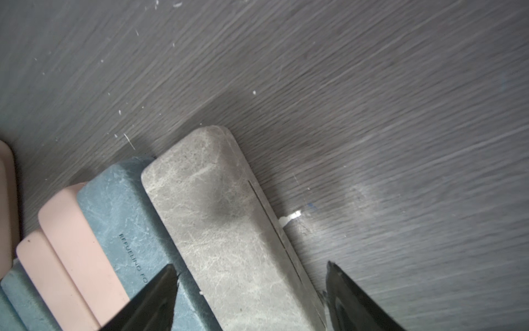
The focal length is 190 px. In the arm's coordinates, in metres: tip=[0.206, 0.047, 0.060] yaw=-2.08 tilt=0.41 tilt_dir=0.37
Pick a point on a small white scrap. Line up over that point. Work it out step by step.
Small white scrap: at (283, 219)
Going straight down, the gripper lands at: (267, 250)
Error right in the image: about 0.004 m
Error up in the image: about 0.003 m
Image right, in the arm's axes = (cos(yaw), sin(yaw)) = (cos(-2.08), sin(-2.08)) = (-0.487, -0.873)
Image up, in the arm's axes = (-sin(yaw), cos(yaw)) = (0.873, -0.487)
Move = error right * image right + error up * image up = 0.004 * (-0.487, -0.873) + 0.003 * (0.873, -0.487) = (0.001, -0.005) m
Goal = tip + move = (0.206, 0.047) + (0.001, -0.005) = (0.207, 0.042) m
Length of the move = sqrt(0.001^2 + (-0.005)^2) = 0.005 m
Lined up before the move (within 0.02 m)? 0.005 < 0.02, so yes
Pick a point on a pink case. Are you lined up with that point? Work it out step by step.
Pink case: at (63, 222)
Going straight down, the gripper lands at: (267, 250)
Error right in the image: about -0.192 m
Error up in the image: about -0.015 m (measured parallel to the ground, though from here the point appears above the landing spot)
Image right, in the arm's axes = (cos(yaw), sin(yaw)) = (cos(-2.08), sin(-2.08)) = (-0.487, -0.873)
Image up, in the arm's axes = (-sin(yaw), cos(yaw)) = (0.873, -0.487)
Move = error right * image right + error up * image up = -0.192 * (-0.487, -0.873) + (-0.015) * (0.873, -0.487) = (0.080, 0.175) m
Goal = tip + move = (0.206, 0.047) + (0.080, 0.175) = (0.286, 0.222) m
Length of the move = sqrt(0.080^2 + 0.175^2) = 0.192 m
Lined up (within 0.02 m)? 0.192 >= 0.02, so no
